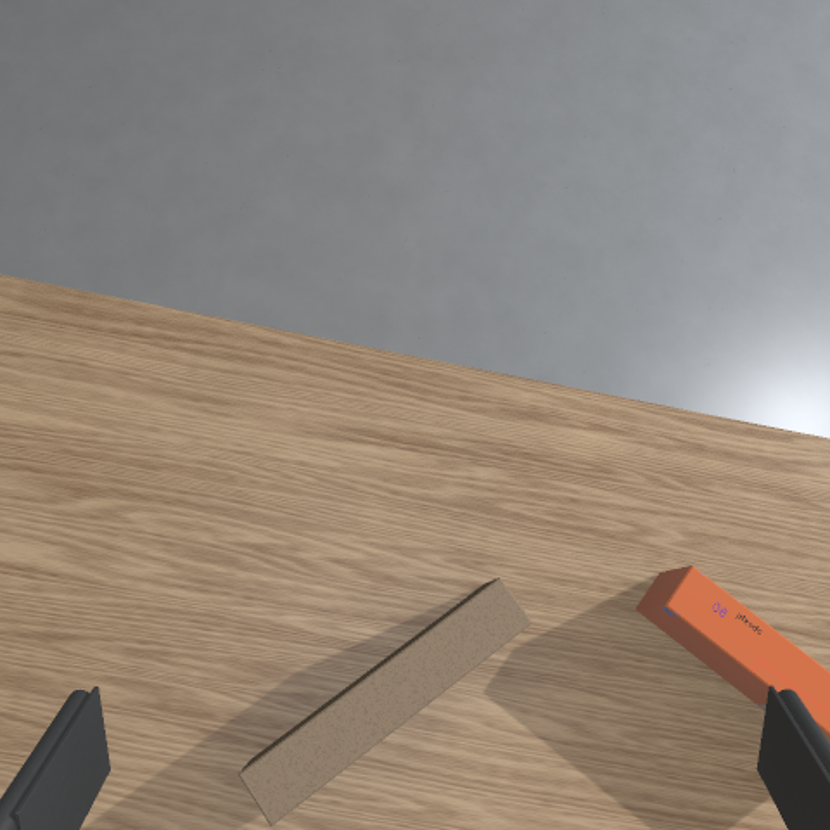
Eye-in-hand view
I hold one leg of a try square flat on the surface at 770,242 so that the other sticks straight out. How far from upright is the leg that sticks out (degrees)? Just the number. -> 0
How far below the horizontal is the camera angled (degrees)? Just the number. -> 74
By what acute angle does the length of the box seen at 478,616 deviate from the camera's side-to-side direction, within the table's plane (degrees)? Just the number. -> 36
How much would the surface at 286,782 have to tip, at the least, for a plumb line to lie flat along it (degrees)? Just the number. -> 90
